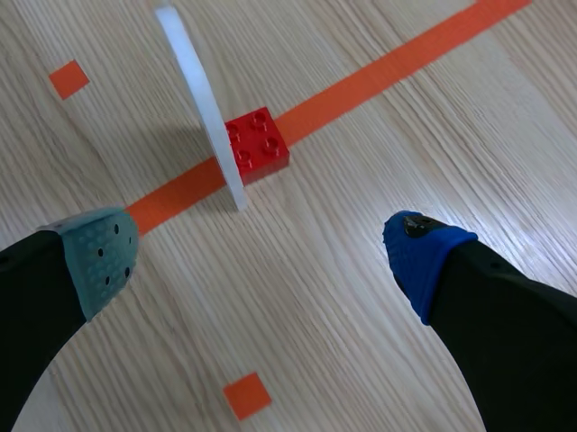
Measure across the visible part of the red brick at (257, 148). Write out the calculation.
Actual size ~ 3.4 cm
Edge pixels: (244, 115), (268, 173)
Apparent size = sqrt((268 - 244)**2 + (173 - 115)**2) = 63 px
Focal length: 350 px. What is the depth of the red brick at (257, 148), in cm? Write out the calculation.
Depth = focal length * actual size / apparent size = 350 * 3.4 / 63 = 18.9 cm
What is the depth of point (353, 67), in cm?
22.1
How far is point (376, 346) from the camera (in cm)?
19.2
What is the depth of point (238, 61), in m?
0.22
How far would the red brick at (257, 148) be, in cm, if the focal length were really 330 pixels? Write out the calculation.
Depth = focal length * actual size / apparent size = 330 * 3.4 / 63 = 17.8 cm
